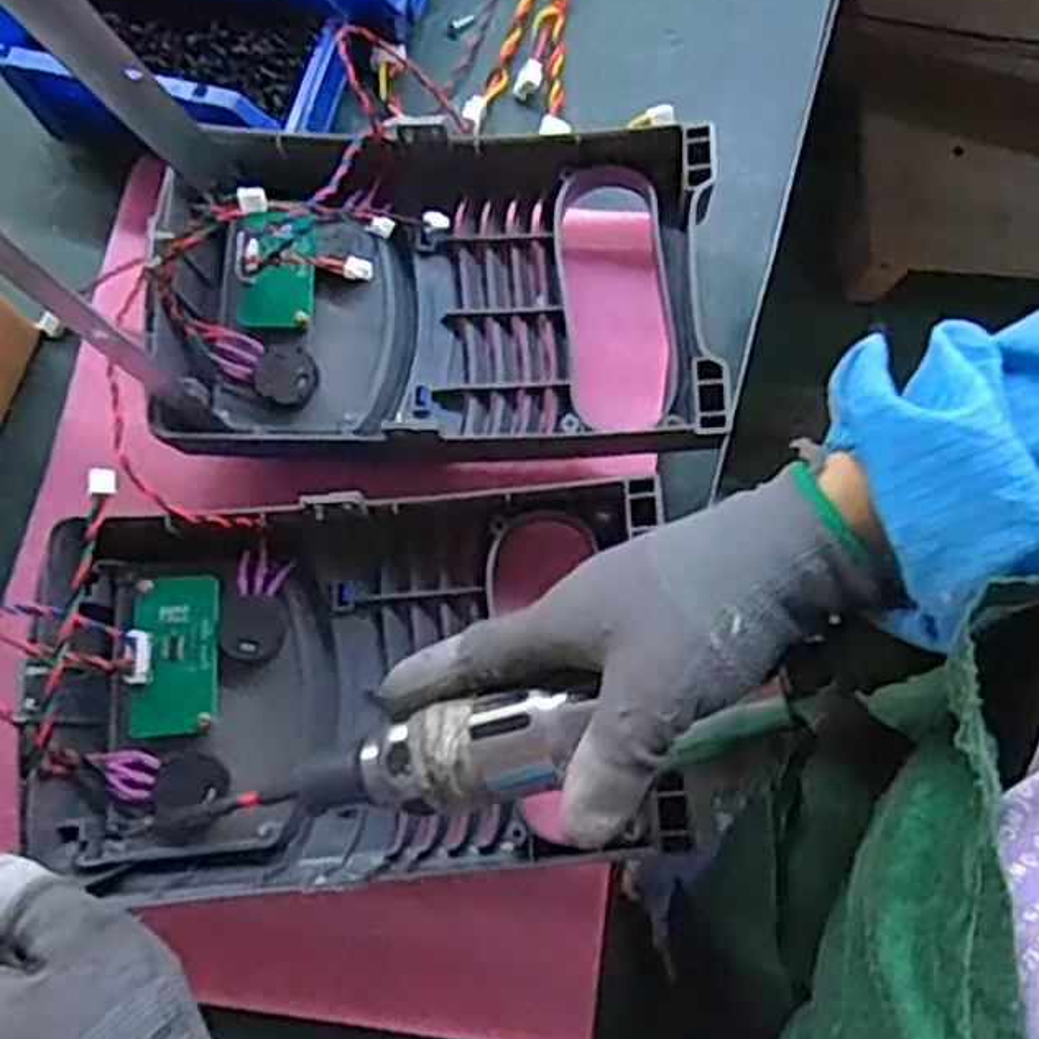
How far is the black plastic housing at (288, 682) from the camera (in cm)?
44.2
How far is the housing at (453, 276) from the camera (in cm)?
50.9
